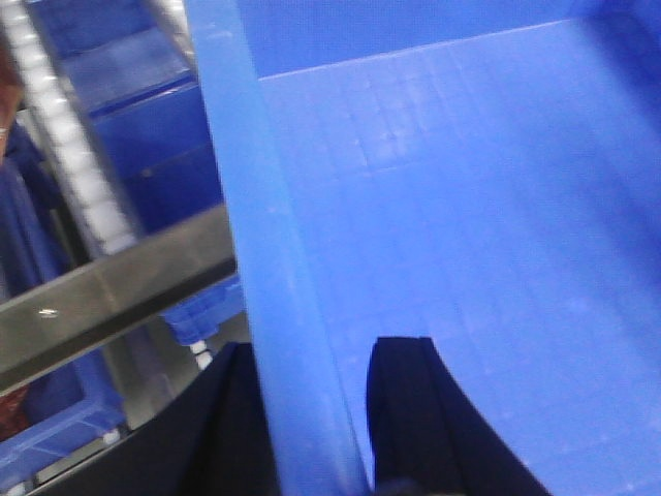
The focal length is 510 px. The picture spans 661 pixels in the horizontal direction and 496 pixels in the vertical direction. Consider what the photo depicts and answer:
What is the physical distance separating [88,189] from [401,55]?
27.7 cm

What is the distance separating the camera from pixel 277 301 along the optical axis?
0.113 m

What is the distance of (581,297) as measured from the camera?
0.274m

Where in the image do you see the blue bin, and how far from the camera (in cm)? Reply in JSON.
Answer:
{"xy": [466, 186], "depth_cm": 29.5}

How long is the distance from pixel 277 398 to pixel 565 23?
0.375 m

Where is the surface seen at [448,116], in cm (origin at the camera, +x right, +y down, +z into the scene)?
(8.1, -6.8, 32.1)

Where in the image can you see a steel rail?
(103, 301)

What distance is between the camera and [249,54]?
163mm

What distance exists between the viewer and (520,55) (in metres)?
0.353

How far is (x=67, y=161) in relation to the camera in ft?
1.460

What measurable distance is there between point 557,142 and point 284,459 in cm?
29.6

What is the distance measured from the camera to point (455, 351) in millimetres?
258

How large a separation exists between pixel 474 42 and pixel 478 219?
0.141m

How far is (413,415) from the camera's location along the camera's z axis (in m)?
0.084

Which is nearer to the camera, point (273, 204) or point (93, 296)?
point (273, 204)

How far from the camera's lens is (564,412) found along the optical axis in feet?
0.824

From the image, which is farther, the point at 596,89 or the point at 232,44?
the point at 596,89

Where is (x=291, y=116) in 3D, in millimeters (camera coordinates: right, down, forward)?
(-17, -69, 323)

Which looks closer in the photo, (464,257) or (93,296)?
(464,257)
